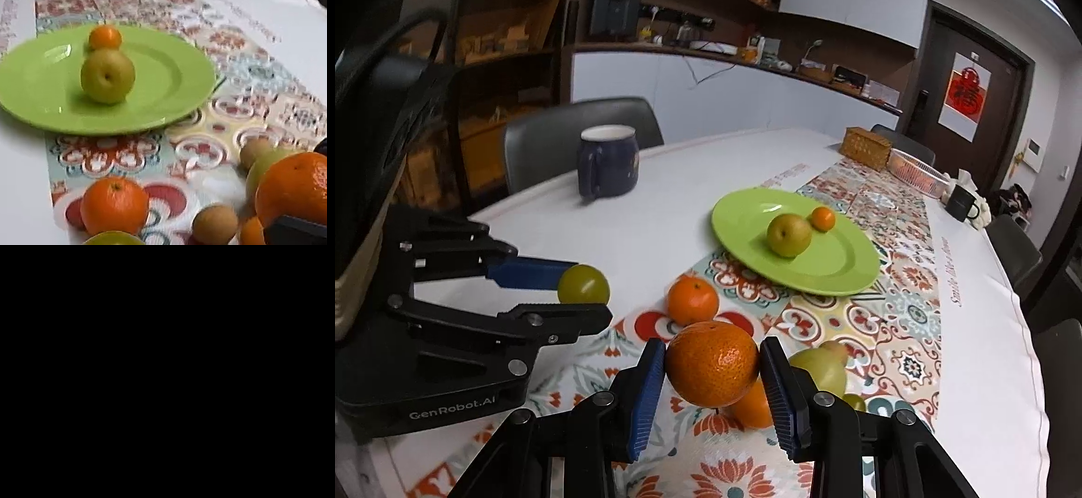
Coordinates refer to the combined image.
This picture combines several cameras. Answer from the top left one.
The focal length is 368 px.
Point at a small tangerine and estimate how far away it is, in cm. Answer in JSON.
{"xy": [105, 37], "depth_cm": 38.4}
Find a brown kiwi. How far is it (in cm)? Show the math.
Position in the image: (215, 224)
Endpoints: (201, 242), (230, 206)
Apparent size = √((230 − 201)² + (242 − 206)²) = 46 px
Real size ≈ 2.8 cm
Depth = focal length × real size / apparent size = 368 × 2.8 / 46 = 22.4 cm
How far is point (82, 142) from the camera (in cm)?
29.7
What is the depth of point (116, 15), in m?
0.51
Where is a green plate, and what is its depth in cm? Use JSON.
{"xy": [32, 84], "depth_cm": 34.9}
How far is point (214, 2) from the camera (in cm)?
57.6
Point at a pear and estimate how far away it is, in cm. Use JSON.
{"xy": [106, 77], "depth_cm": 30.1}
